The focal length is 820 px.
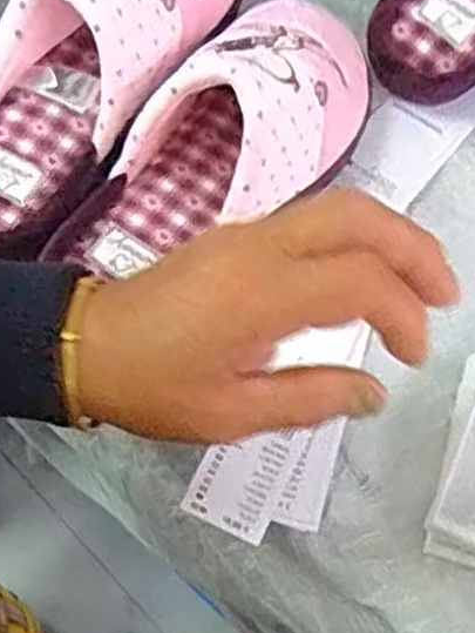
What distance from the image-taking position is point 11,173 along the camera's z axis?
451mm

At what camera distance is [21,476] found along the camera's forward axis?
89.1 centimetres

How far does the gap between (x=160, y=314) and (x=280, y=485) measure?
0.159 m

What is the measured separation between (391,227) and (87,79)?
0.242m

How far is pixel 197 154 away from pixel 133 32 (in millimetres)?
69

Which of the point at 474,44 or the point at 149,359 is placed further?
the point at 474,44

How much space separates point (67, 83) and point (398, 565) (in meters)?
0.314

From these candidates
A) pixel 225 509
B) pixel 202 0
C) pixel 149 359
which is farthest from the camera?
pixel 202 0

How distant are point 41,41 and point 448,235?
250 mm

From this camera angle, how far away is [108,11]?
43.5 centimetres

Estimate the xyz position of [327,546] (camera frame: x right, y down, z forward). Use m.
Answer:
(0.047, 0.120, 0.417)

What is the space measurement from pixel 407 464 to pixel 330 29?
24.3 centimetres

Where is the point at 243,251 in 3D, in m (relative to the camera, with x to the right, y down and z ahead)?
(0.002, -0.021, 0.298)

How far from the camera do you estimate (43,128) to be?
46.6 centimetres

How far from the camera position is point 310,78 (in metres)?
0.448

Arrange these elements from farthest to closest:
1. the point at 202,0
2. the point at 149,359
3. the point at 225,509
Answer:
the point at 202,0
the point at 225,509
the point at 149,359

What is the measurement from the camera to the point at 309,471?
1.390 feet

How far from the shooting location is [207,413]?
299 mm

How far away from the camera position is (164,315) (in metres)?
0.294

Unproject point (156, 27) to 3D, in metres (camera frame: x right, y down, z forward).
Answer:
(-0.044, -0.148, 0.460)

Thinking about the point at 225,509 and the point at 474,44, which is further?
the point at 474,44

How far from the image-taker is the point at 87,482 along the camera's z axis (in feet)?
2.347

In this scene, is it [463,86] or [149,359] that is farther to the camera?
[463,86]
